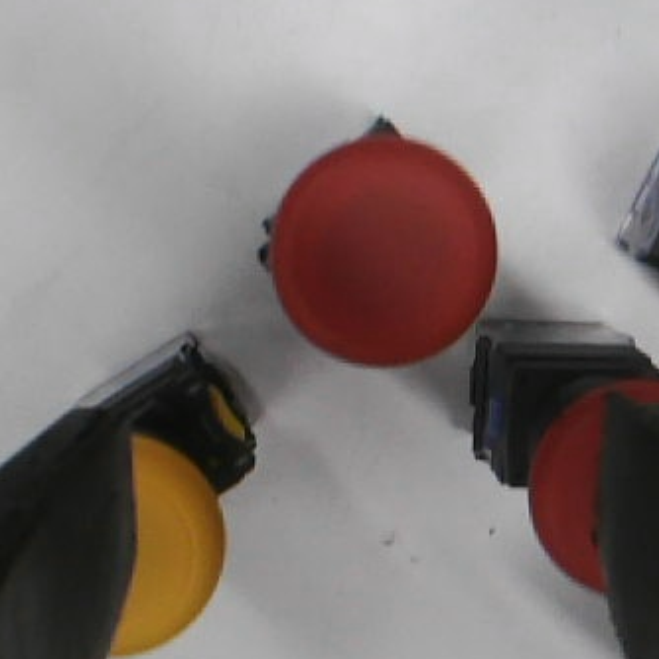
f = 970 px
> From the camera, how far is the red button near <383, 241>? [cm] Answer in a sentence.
Measured from the camera, the red button near <383, 241> is 16.0 centimetres away.
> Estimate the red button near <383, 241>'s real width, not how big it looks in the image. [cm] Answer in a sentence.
The red button near <383, 241> measures 3.8 centimetres across.
